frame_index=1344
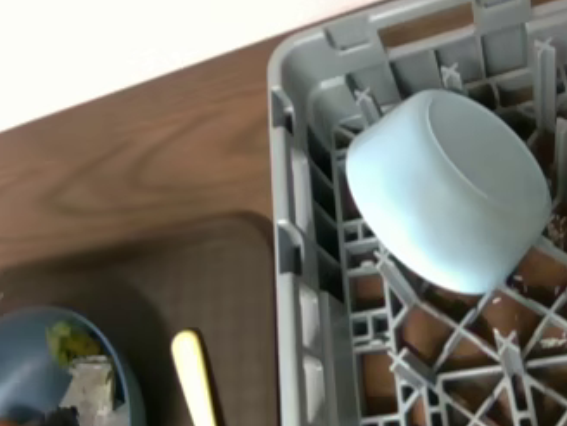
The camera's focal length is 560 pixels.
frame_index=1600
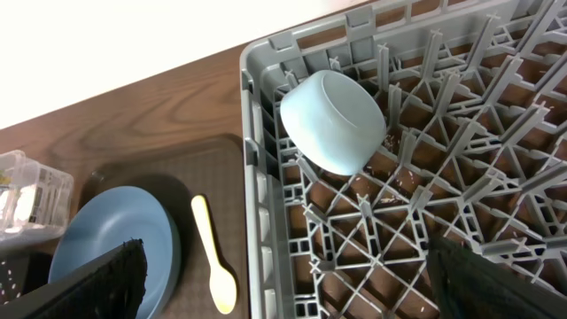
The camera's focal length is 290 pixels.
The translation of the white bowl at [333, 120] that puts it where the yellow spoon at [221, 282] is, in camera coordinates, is 12.5 cm to the left, 19.0 cm down and 7.4 cm forward.
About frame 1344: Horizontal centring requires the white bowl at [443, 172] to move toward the left.
